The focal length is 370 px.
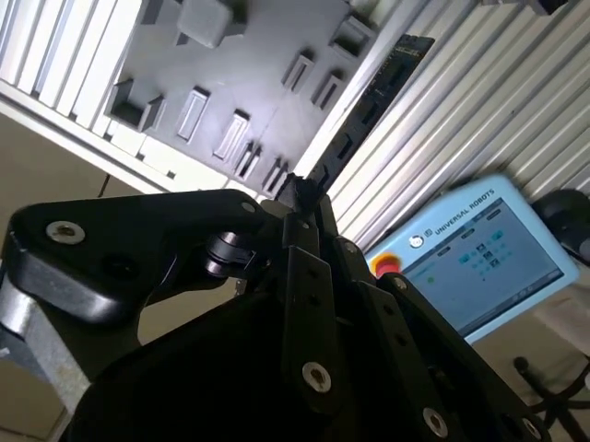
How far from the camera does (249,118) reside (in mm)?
393

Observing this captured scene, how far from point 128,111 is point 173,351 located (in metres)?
0.366

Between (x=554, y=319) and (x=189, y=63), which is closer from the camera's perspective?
(x=189, y=63)

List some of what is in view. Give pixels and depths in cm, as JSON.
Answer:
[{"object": "grey tray", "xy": [250, 55], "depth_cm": 36.3}]

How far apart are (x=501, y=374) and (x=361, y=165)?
192.2cm

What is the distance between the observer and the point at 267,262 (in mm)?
111

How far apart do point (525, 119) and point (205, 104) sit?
35.3cm

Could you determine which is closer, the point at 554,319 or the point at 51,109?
the point at 51,109

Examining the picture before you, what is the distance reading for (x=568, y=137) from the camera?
1.363 ft

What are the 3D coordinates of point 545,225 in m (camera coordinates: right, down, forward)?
(0.318, 0.006, 0.457)

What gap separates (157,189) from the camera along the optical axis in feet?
1.442

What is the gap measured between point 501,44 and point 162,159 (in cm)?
38.3

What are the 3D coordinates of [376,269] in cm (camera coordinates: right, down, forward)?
(10.1, 6.0, 44.8)

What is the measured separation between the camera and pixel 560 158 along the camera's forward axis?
0.428 m

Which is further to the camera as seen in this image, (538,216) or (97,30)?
(538,216)

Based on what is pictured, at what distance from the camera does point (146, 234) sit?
0.081m

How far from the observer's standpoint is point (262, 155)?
0.413m

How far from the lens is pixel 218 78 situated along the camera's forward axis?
14.66 inches
